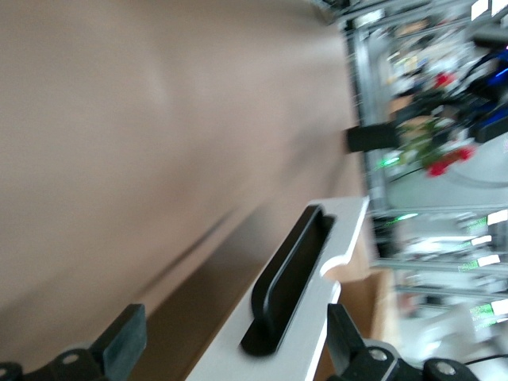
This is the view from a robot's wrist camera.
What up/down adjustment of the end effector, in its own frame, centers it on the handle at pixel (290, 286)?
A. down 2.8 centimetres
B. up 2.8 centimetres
A. down 2.8 centimetres
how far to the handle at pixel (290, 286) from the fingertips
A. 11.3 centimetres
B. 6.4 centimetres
A. 11.3 centimetres
